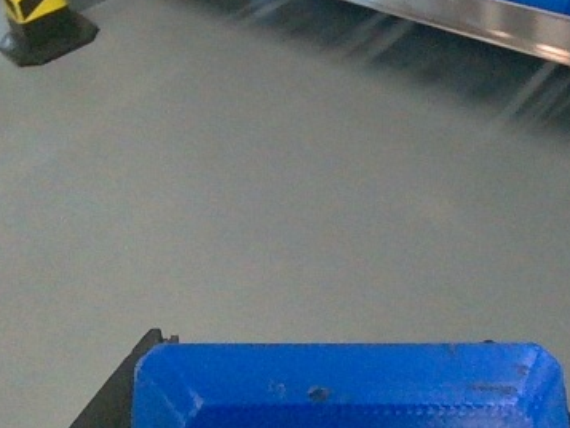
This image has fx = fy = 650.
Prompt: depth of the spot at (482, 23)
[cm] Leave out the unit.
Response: 150.6

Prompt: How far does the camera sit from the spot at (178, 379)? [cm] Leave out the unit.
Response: 6.9

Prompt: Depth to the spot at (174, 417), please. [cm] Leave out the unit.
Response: 6.5

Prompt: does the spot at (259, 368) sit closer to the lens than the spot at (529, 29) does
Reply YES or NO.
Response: YES.

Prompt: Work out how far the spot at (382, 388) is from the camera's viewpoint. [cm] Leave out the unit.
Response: 6.7

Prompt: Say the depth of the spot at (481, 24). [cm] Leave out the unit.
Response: 151.2

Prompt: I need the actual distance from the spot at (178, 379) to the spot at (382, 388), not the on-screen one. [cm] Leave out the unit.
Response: 2.1

